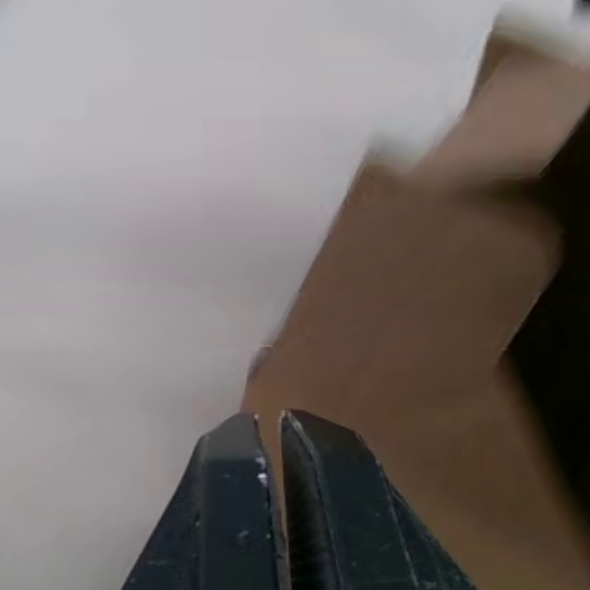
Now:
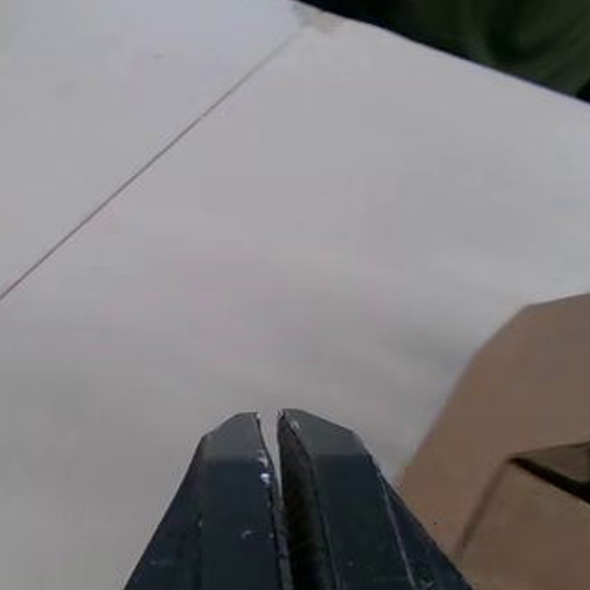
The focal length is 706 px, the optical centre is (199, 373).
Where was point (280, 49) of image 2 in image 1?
out of view
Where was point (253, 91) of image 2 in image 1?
out of view
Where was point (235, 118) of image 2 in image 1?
out of view
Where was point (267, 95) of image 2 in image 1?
out of view
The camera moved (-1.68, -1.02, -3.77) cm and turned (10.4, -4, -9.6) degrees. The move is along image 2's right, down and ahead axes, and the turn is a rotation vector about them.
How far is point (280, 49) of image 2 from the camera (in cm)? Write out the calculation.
Same point in image 1: out of view, so can't triangulate
Estimated depth: about 50.1 cm
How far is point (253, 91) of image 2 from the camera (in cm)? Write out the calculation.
Same point in image 1: out of view, so can't triangulate
Estimated depth: about 45.2 cm
